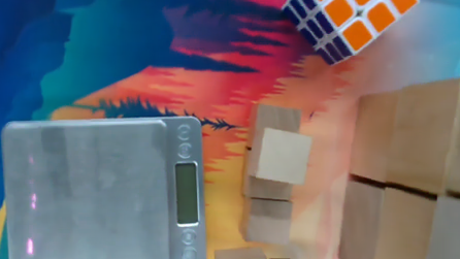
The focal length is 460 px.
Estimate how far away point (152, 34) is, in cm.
32.2
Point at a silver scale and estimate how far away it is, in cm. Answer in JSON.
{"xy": [105, 198], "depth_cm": 30.7}
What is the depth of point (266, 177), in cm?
27.8
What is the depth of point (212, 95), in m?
0.330
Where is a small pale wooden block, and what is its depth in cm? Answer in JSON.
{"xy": [282, 148], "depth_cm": 27.9}
